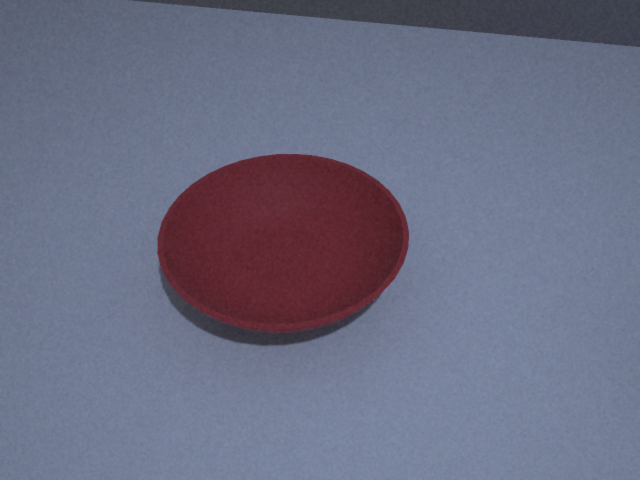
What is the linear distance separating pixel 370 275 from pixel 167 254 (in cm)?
10.3

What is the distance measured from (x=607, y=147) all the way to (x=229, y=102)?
28.3 cm

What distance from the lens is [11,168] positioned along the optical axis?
36.4cm

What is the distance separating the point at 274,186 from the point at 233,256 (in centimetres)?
5.2

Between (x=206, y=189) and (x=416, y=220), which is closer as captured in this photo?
(x=206, y=189)

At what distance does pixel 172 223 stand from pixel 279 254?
6.0 centimetres

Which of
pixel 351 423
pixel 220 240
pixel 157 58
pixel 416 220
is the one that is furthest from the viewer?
pixel 157 58

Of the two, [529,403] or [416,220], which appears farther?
[416,220]

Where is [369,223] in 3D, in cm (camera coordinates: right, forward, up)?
(2.8, 30.1, 0.9)

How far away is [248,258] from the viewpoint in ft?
0.978

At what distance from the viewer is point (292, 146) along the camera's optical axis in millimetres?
381

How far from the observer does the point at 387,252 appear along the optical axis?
279 mm

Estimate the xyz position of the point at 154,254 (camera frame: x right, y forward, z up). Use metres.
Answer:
(-0.095, 0.306, -0.008)

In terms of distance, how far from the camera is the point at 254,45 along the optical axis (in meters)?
0.496

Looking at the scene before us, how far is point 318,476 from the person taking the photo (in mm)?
217

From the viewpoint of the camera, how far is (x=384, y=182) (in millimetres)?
352

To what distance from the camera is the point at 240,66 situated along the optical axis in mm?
467
